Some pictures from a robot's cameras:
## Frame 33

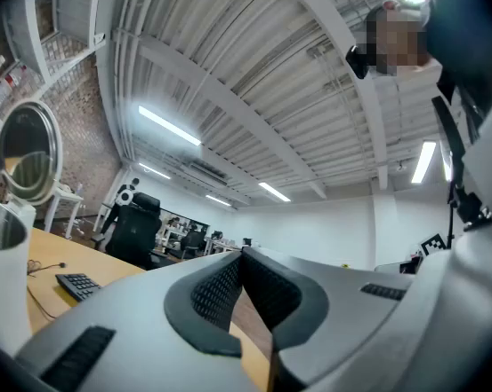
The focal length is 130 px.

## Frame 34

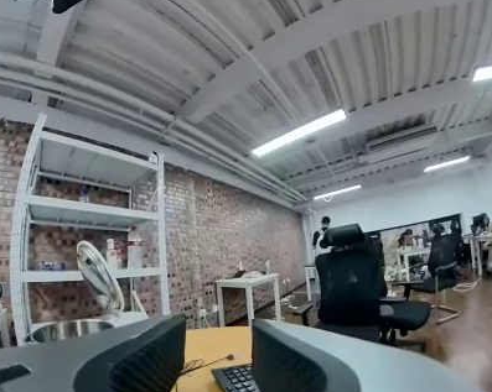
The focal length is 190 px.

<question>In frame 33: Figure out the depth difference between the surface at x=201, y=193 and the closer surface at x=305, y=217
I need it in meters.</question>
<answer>about 1.07 metres</answer>
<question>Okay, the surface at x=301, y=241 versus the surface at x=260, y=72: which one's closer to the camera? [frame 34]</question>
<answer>the surface at x=260, y=72</answer>
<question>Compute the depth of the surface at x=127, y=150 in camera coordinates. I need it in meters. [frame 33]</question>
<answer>about 3.20 metres</answer>
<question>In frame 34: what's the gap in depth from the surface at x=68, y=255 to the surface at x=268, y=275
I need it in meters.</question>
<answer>about 1.43 metres</answer>
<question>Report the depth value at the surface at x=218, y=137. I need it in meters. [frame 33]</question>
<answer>about 2.64 metres</answer>
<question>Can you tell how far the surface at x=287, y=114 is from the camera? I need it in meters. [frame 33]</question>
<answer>about 1.81 metres</answer>
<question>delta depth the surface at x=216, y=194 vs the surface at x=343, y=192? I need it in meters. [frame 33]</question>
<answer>about 1.88 metres</answer>
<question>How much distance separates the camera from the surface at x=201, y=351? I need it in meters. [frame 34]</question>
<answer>about 0.46 metres</answer>
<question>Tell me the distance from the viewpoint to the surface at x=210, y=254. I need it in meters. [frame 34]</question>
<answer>about 2.40 metres</answer>
